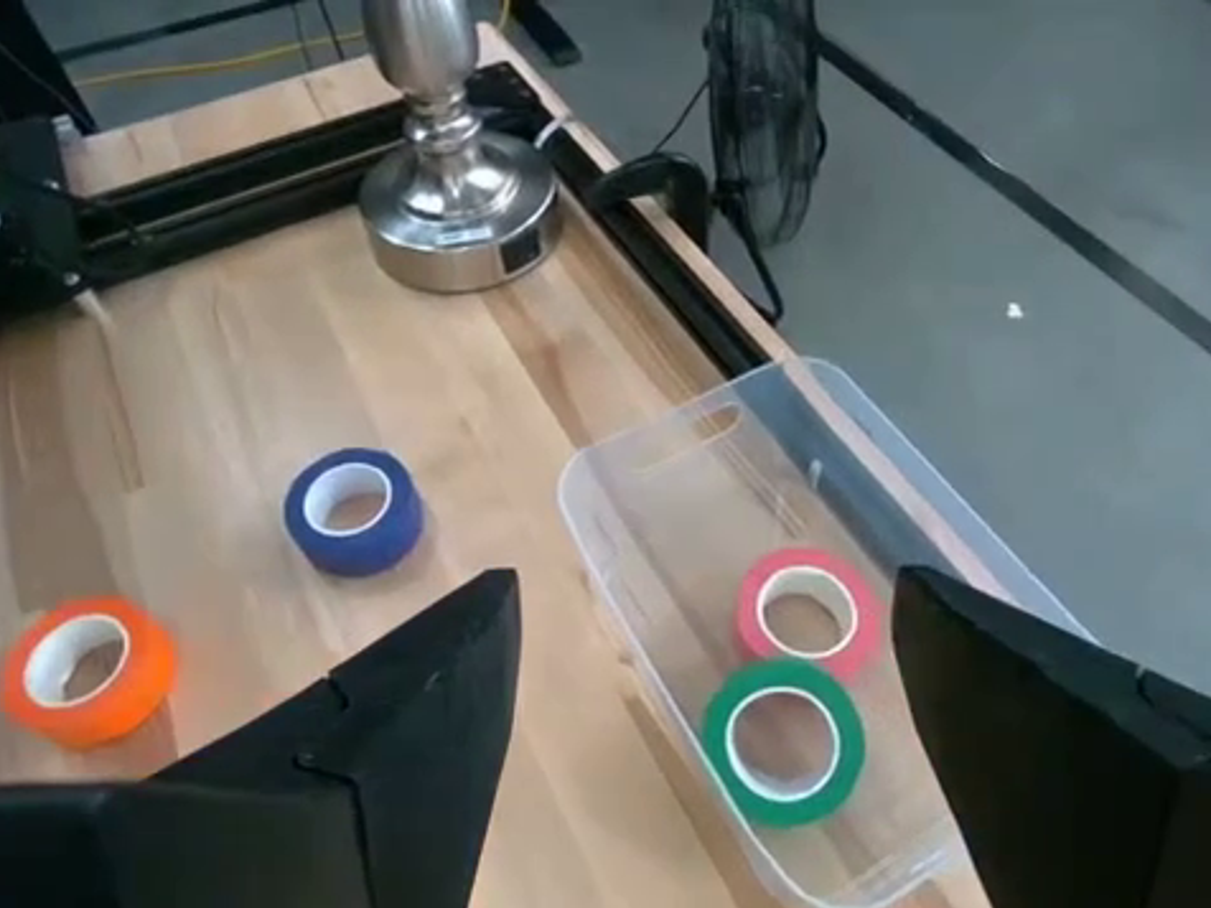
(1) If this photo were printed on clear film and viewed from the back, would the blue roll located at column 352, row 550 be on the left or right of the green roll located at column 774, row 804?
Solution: Right.
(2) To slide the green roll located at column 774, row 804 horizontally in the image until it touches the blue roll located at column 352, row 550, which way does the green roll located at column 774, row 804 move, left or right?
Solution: Left.
